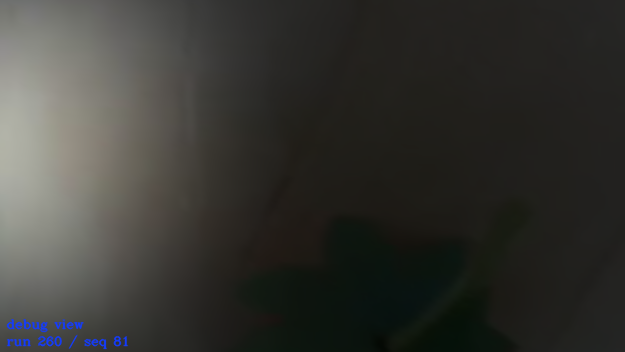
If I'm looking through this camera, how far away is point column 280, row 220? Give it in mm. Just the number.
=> 96
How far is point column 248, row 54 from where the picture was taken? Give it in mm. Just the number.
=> 89
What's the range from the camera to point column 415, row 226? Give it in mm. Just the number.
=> 94
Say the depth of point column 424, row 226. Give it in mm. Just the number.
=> 94
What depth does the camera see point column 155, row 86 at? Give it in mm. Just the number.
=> 91
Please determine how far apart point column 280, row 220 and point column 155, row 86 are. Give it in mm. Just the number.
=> 24
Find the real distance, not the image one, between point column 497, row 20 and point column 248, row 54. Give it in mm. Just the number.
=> 30
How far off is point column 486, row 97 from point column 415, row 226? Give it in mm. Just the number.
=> 19
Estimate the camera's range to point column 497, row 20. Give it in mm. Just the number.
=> 87
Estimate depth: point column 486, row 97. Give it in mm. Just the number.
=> 90
